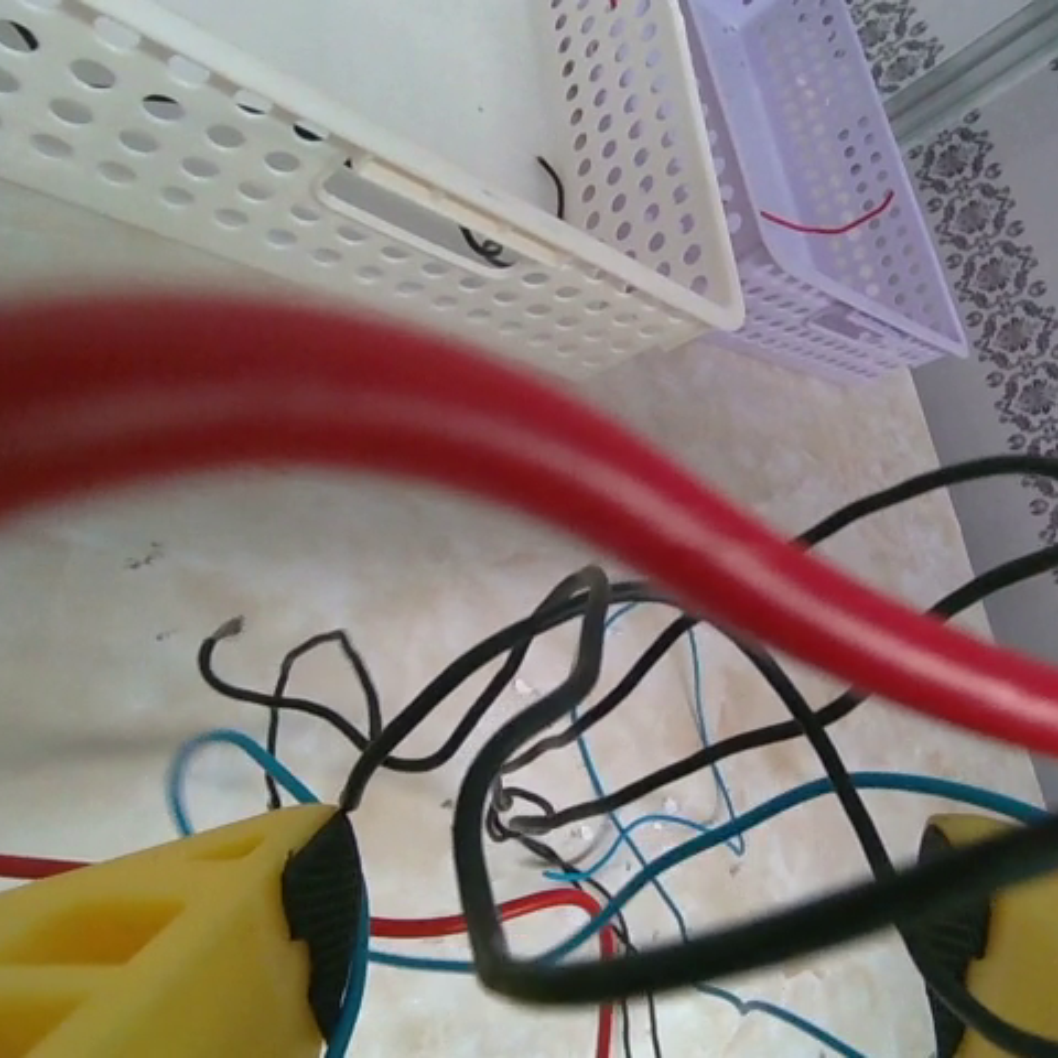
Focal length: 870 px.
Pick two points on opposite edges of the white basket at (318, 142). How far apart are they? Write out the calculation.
True size ≈ 23.1 cm
Edges: (36, 188), (715, 188)
Size in the image = 715 - 36 = 679 px
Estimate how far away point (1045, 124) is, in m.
0.74
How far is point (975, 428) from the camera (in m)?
0.76
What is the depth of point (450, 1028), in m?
0.24
